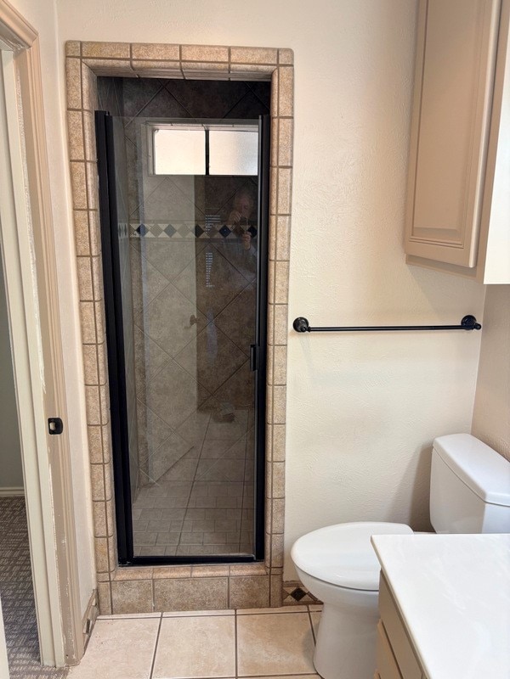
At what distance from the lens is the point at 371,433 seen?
81.1 inches

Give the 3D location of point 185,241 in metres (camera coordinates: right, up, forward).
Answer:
(-0.26, 0.37, 2.02)

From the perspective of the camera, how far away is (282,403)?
198 cm

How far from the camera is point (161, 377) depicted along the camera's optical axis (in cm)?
213

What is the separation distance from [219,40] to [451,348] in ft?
4.39

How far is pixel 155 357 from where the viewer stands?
82.4 inches

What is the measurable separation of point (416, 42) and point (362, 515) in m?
1.72

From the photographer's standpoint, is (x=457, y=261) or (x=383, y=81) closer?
(x=457, y=261)

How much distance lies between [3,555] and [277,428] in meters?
1.43

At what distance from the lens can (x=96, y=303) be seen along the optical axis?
1.85 m

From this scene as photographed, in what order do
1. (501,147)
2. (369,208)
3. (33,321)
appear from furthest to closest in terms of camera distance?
1. (369,208)
2. (33,321)
3. (501,147)

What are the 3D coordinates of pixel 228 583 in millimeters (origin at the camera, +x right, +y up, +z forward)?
(-105, -962, 2111)

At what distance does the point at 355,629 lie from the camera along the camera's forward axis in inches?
68.3

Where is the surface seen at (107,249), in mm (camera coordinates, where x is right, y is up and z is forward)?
(-520, 316, 1892)

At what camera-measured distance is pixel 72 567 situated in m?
1.79

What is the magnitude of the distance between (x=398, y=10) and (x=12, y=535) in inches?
106

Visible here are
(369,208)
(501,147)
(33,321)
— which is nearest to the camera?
(501,147)

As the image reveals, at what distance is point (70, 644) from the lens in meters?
1.84

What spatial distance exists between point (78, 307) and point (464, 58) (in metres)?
1.39

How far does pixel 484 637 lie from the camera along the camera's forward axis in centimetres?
105

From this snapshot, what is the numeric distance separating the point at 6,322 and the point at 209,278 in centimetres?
128

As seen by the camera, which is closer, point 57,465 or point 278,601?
point 57,465

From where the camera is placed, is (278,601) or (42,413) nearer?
(42,413)
